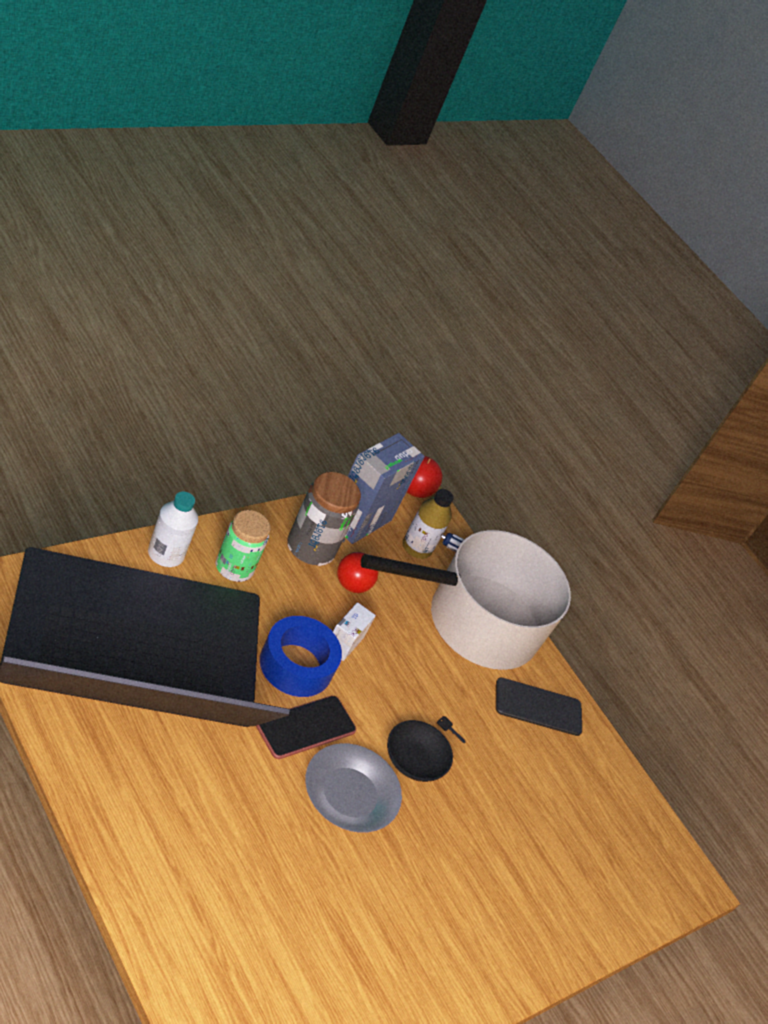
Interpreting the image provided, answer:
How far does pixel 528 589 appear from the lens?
227.0 cm

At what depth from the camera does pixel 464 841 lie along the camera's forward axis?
1920 mm

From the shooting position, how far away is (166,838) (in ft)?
5.786

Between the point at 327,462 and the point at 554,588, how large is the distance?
1397 mm

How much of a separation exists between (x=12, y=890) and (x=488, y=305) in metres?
2.476

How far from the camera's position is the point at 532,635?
210.8cm

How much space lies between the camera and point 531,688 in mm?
2151

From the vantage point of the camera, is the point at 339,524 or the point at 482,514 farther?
the point at 482,514

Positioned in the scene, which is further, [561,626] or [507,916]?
[561,626]

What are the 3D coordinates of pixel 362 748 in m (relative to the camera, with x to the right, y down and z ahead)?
(-0.031, 0.342, 1.946)

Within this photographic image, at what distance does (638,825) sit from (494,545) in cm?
50.4

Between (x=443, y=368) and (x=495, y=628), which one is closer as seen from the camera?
(x=495, y=628)

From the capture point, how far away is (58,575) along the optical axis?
1977 millimetres

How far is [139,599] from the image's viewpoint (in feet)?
6.557

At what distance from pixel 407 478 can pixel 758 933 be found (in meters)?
1.466

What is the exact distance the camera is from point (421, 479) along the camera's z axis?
2.326 meters

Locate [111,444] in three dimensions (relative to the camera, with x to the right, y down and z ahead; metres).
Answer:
(-0.668, -0.165, 3.301)
